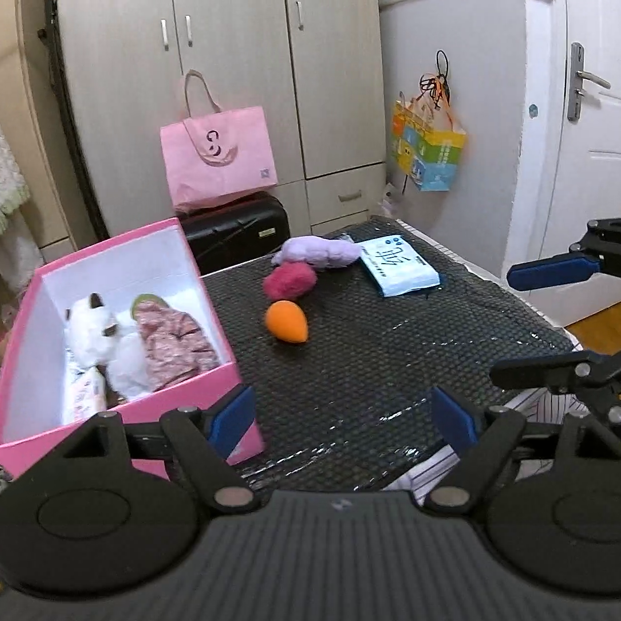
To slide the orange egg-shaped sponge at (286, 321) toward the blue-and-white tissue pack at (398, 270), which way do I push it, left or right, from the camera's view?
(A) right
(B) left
A
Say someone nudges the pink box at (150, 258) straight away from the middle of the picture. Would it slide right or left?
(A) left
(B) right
A
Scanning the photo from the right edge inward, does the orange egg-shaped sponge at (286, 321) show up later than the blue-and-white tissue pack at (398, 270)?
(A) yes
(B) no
A
